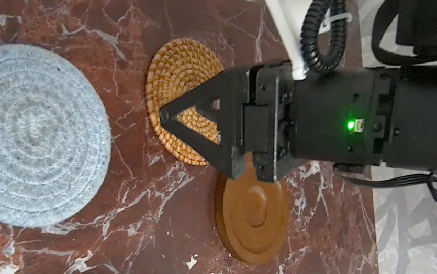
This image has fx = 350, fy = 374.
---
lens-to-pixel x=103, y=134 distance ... 256 mm
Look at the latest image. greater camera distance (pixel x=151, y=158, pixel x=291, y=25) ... pixel x=151, y=158
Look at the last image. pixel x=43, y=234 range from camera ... 219 mm
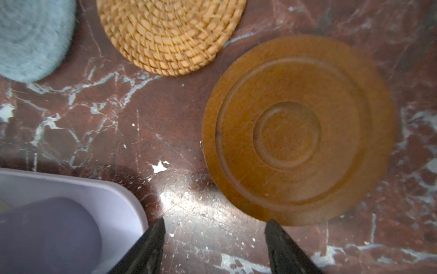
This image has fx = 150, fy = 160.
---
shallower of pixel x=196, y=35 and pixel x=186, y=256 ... pixel x=196, y=35
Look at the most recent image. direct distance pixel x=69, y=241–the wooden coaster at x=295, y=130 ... 184 mm
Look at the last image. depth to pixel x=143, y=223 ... 117 mm
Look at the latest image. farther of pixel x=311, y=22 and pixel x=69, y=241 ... pixel x=69, y=241
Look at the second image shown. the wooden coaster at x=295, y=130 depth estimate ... 99 mm
